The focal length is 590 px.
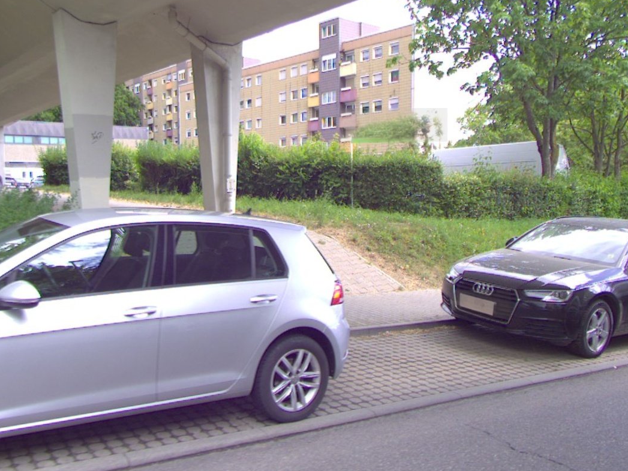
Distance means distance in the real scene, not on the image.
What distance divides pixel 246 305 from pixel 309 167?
1179cm

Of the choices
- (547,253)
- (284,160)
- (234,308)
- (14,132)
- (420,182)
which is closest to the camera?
(234,308)

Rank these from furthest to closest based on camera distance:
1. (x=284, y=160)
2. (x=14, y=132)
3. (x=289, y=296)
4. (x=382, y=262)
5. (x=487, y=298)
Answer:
1. (x=14, y=132)
2. (x=284, y=160)
3. (x=382, y=262)
4. (x=487, y=298)
5. (x=289, y=296)

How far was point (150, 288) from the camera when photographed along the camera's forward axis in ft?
11.9

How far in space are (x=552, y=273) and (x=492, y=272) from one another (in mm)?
613

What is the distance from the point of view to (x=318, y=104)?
66.4m

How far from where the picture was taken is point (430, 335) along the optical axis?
7396 millimetres

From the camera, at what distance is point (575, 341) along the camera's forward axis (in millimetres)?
6901

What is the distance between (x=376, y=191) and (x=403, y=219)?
1.94 metres

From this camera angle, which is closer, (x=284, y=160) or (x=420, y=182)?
(x=420, y=182)

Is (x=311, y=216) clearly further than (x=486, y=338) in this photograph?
Yes

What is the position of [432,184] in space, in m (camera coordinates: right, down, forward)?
(2.85, -1.20, 14.83)

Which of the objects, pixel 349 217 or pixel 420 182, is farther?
pixel 420 182

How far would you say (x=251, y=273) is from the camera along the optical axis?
4.57 meters

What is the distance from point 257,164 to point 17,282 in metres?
13.9

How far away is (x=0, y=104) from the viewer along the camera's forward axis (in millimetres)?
21145

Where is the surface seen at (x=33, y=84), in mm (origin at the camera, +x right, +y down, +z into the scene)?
(-8882, -4612, 17730)

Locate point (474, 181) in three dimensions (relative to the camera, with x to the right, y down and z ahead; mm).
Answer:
(3927, -1304, 15295)

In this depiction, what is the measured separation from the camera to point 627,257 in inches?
298

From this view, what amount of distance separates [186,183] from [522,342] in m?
14.7

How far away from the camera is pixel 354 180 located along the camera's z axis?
49.6ft

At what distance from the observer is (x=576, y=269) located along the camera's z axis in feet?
23.4

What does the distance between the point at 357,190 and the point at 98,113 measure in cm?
686
